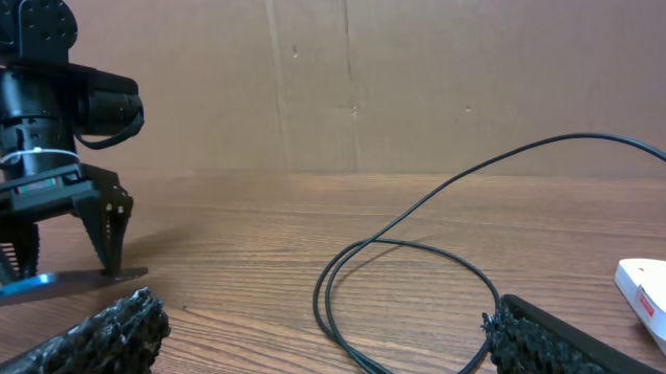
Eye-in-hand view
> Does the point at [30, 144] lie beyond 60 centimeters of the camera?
No
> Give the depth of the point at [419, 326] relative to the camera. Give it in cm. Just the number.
31.4
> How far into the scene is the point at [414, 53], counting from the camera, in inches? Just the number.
21.5
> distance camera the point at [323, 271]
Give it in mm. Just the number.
397
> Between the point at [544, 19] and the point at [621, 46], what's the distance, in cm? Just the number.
10.7
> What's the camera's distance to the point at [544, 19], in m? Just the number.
0.478
